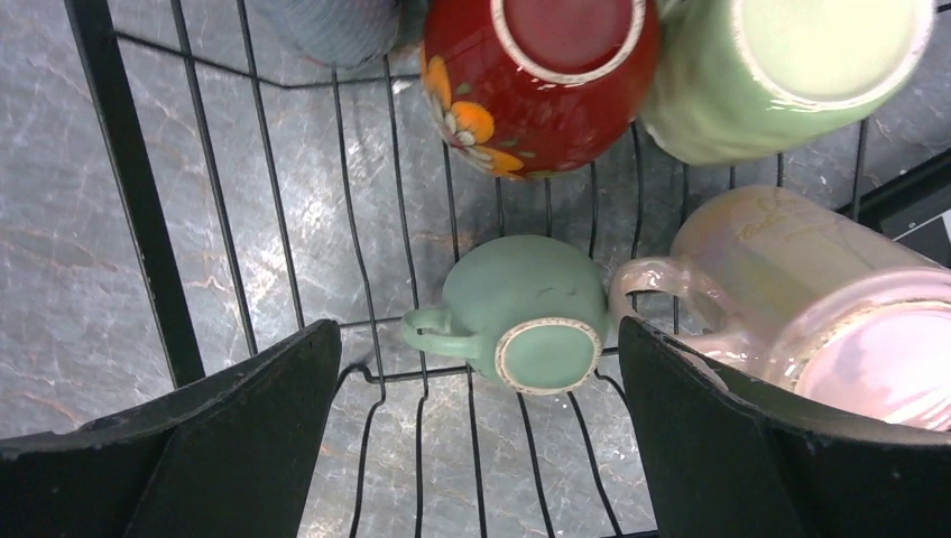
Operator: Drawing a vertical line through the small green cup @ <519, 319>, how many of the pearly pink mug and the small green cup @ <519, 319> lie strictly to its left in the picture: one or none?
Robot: none
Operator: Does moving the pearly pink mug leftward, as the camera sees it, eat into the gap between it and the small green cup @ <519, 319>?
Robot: yes
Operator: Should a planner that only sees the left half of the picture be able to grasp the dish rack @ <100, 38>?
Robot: yes
